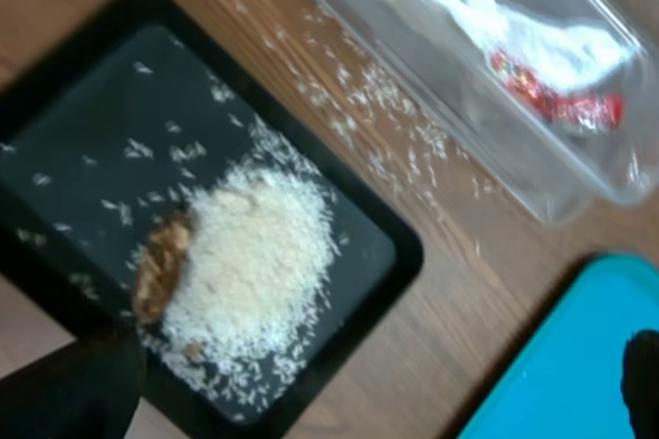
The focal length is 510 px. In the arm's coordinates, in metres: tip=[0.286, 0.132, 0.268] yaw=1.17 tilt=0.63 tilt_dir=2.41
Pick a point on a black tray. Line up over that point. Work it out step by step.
Black tray: at (17, 179)
Where the gripper would land: (297, 267)
Error right in the picture ~ -0.183 m
Error up in the picture ~ 0.057 m
Picture right, in the arm's axes = (cos(yaw), sin(yaw)) = (cos(1.17), sin(1.17)) = (0.390, 0.921)
Picture up, in the arm's axes = (-sin(yaw), cos(yaw)) = (-0.921, 0.390)
Move = error right * picture right + error up * picture up = -0.183 * (0.390, 0.921) + 0.057 * (-0.921, 0.390) = (-0.124, -0.146) m
New position = tip + move = (0.286, 0.132) + (-0.124, -0.146) = (0.162, -0.014) m
Length of the move = sqrt((-0.124)**2 + (-0.146)**2) = 0.192 m
Lined up to begin with (within 0.02 m)? 0.192 >= 0.02, so no
